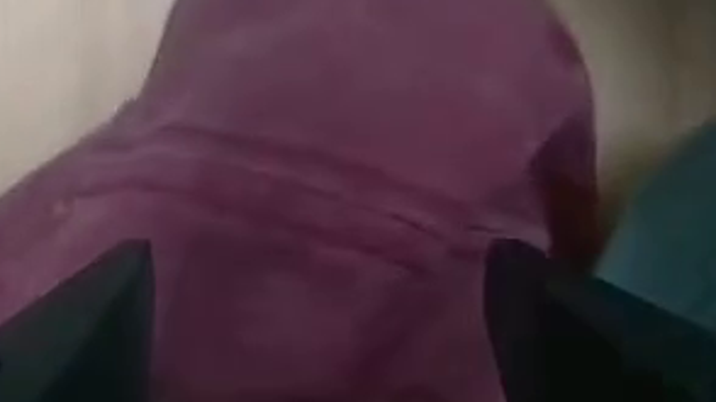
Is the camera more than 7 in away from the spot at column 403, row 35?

no

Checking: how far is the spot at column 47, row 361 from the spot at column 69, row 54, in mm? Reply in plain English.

Taking depth into account, the spot at column 47, row 361 and the spot at column 69, row 54 are 106 mm apart.

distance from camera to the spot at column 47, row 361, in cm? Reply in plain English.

The spot at column 47, row 361 lies at roughly 6.7 cm from the camera.

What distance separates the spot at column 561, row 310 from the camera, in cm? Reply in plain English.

Relative to the camera, the spot at column 561, row 310 sits at a depth of 8.8 cm.

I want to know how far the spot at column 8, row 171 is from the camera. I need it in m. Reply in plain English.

Relative to the camera, the spot at column 8, row 171 sits at a depth of 0.155 m.

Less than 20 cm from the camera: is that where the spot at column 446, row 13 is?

yes

